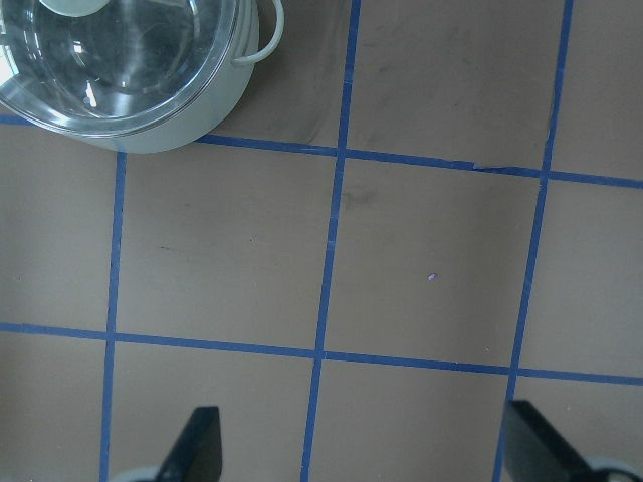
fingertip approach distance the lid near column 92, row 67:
32.0 cm
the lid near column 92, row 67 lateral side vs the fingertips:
left
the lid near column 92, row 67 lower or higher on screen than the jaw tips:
higher
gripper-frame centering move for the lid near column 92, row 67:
24.2 cm left and 20.2 cm up
